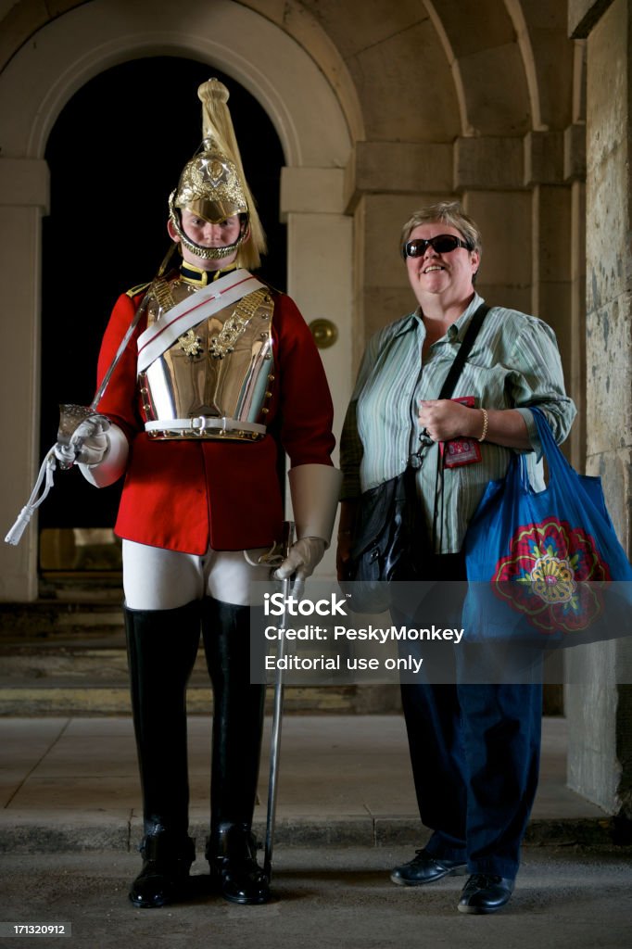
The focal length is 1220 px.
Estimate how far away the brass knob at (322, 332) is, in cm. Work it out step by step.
Edge pixels: (317, 318), (329, 348)
Actual size ~ 22.2 cm
Size in pixels = sqrt((329 - 317)**2 + (348 - 318)**2) = 32 px
Distance = focal length * actual size / size in pixels = 1220 * 22.2 / 32 = 846.4 cm
